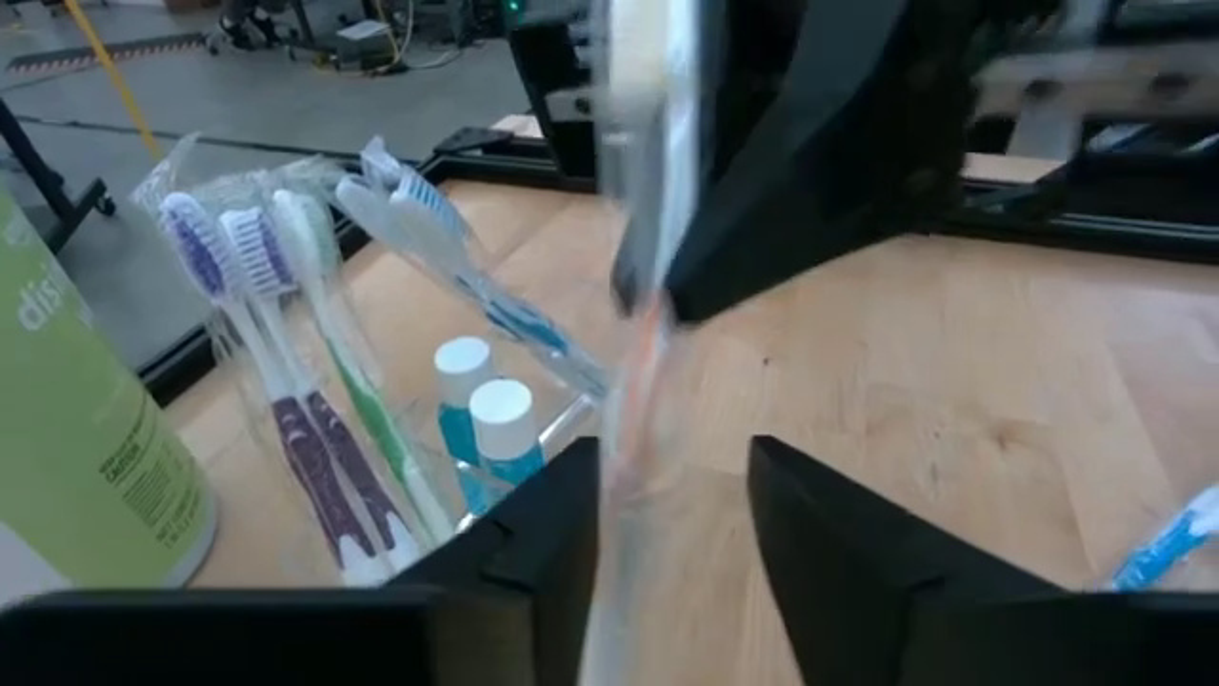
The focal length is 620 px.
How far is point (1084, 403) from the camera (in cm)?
33.7
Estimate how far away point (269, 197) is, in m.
0.175
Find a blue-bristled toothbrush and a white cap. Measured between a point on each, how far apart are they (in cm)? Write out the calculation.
Blue-bristled toothbrush: pixel (187, 225), depth ≈ 15.6 cm
White cap: pixel (463, 355), depth ≈ 23.8 cm
Difference in the image plane ≈ 6.1 cm
Depth difference = 23.8 - 15.6 = 8.2 cm
Distance = sqrt(difference in the image plane^2 + depth difference^2) = sqrt(6.1^2 + 8.2^2) = 10.2 cm
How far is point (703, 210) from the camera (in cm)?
11.3
